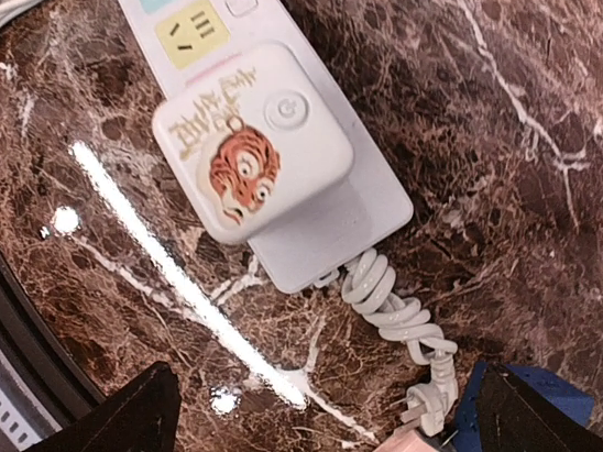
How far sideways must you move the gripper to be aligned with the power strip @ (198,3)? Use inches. left by 2.8
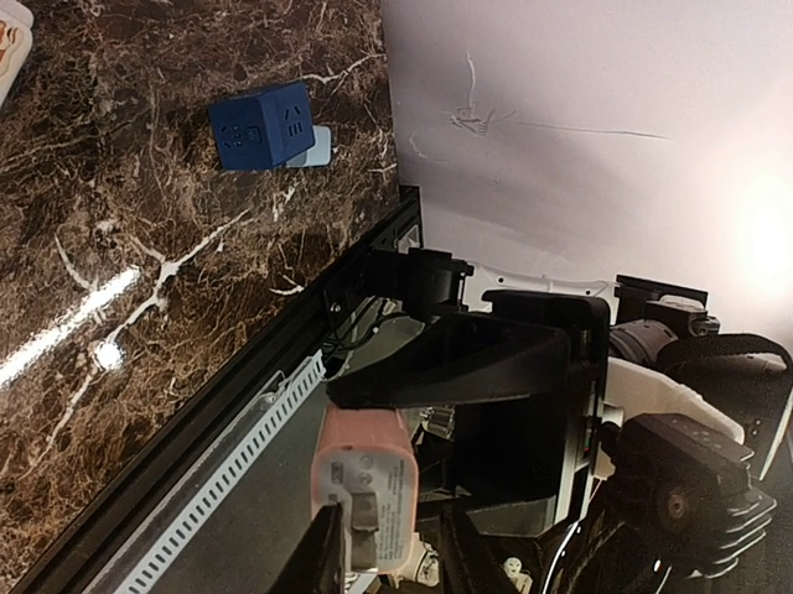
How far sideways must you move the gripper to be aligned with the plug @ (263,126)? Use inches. left by 3.7
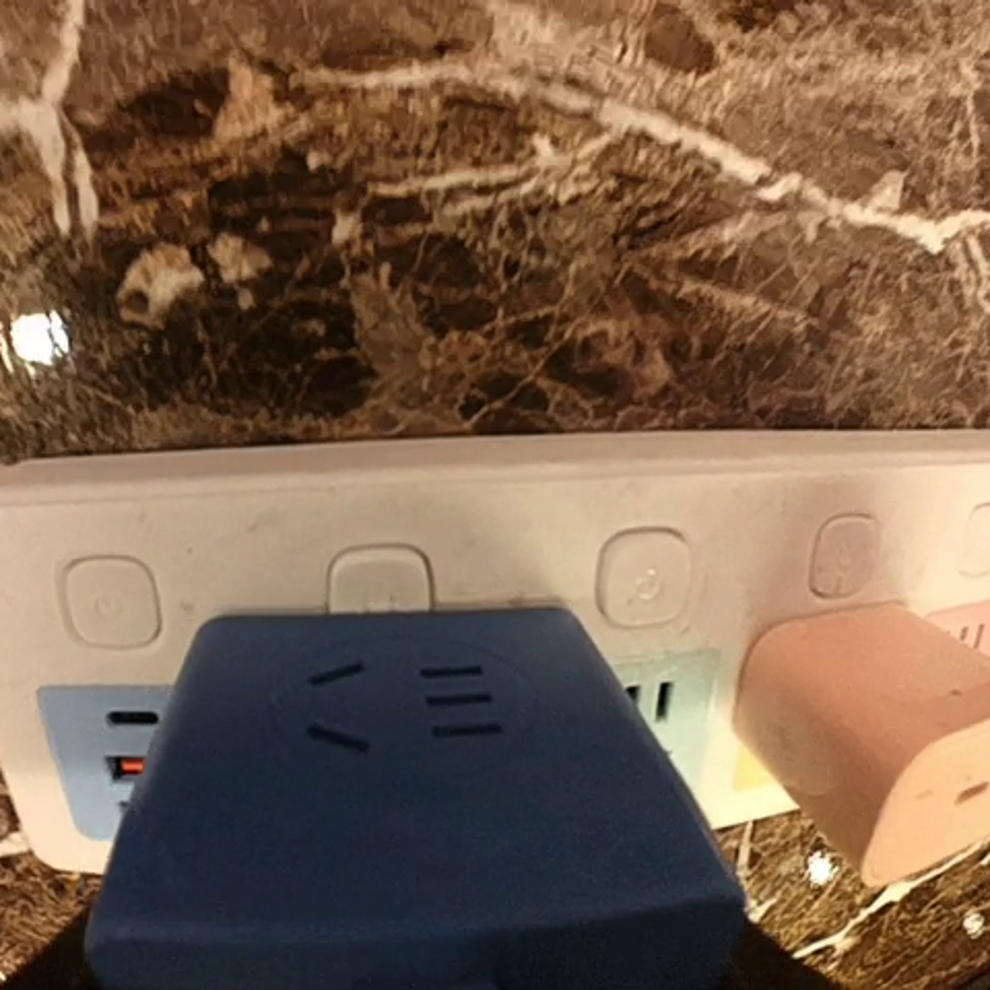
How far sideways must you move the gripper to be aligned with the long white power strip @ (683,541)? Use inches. right by 1.7
